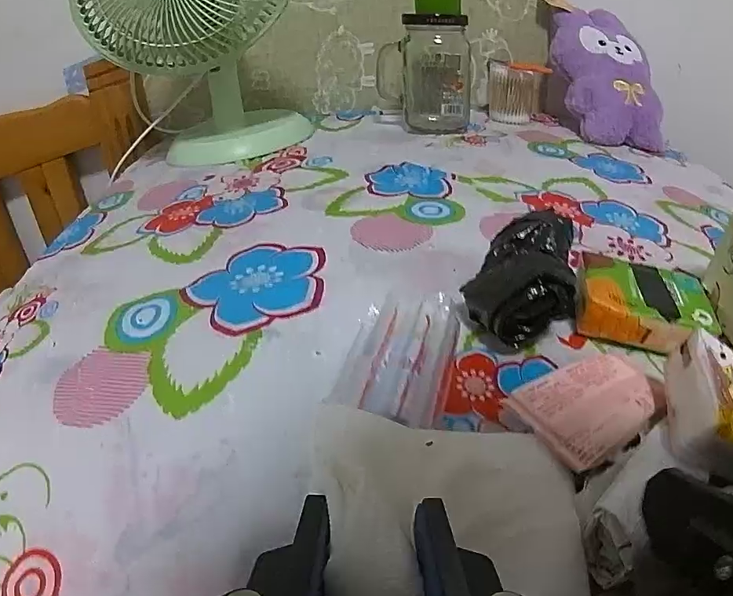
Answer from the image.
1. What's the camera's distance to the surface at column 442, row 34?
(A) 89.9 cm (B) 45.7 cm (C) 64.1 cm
(B)
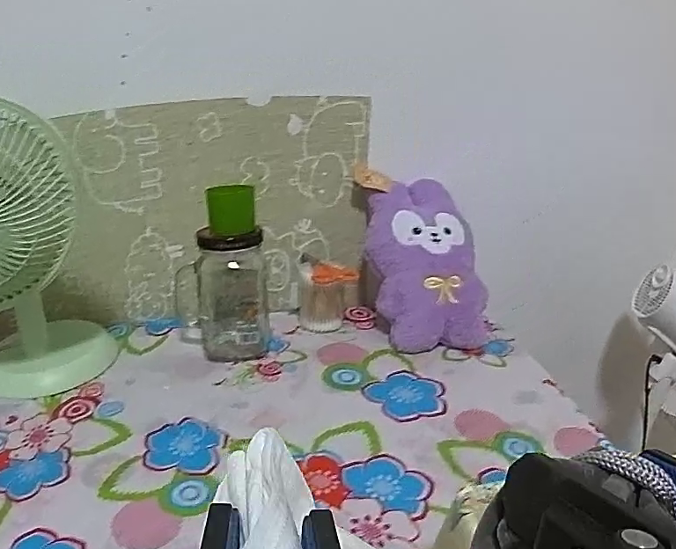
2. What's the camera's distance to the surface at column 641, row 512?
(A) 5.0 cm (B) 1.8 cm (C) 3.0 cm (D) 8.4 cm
(D)
